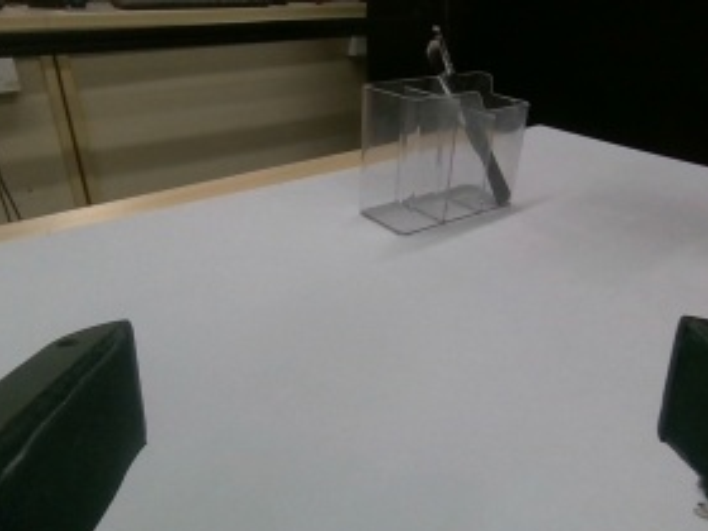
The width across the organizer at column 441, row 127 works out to 13.0 centimeters.
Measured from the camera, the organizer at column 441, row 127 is 38.5 centimeters away.
